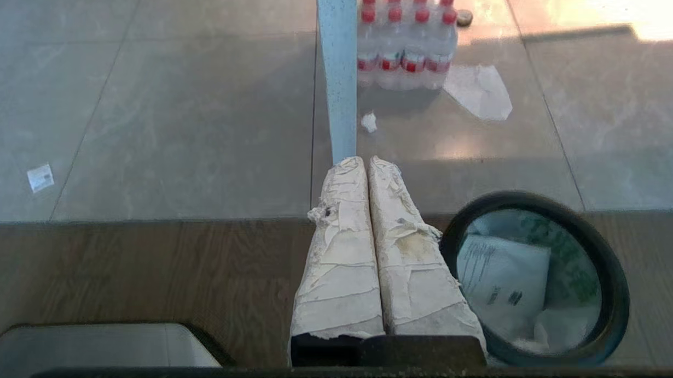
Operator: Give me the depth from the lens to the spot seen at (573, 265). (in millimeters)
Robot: 495
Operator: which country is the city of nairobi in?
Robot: kenya
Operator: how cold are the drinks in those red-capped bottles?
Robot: can't tell from a photo
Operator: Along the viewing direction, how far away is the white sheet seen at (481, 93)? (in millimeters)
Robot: 969
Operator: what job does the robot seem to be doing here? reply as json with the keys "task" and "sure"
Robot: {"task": "maybe picking up litter from the floor and putting it in the bin", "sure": false}
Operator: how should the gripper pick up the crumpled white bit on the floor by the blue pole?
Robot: pinch it gently from above
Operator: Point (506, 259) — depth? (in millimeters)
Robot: 520
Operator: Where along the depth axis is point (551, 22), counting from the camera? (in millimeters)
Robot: 1106
